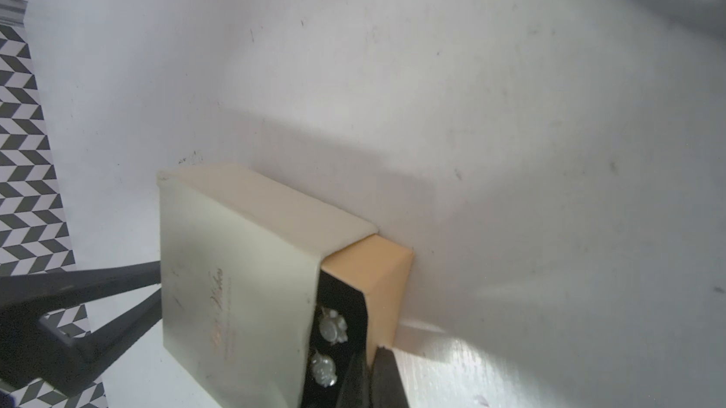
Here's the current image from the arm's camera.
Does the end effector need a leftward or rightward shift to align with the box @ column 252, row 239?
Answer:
left
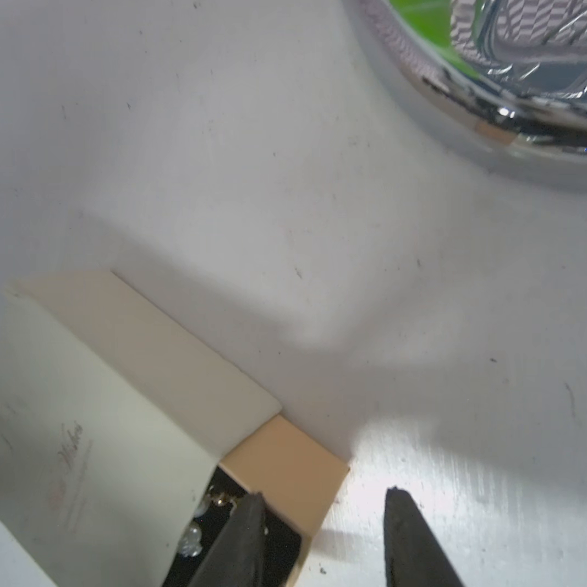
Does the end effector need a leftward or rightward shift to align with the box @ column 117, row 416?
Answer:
left
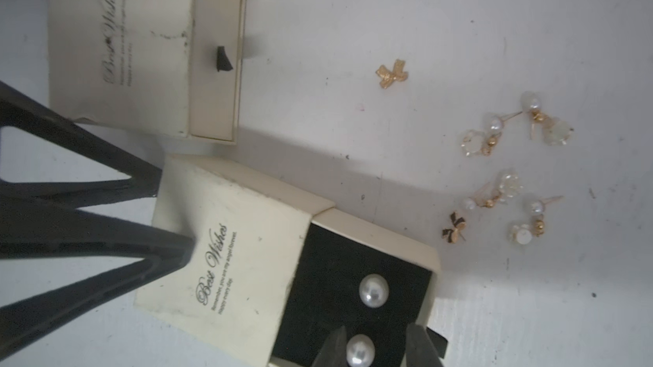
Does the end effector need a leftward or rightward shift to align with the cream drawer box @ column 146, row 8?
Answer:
left
